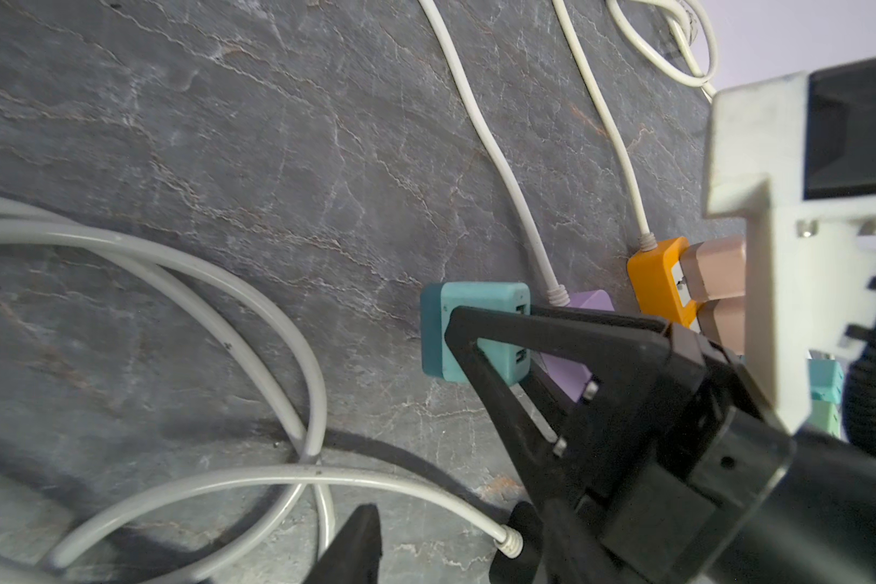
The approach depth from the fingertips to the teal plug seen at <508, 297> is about 3.2 inches.
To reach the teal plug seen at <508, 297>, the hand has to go right.
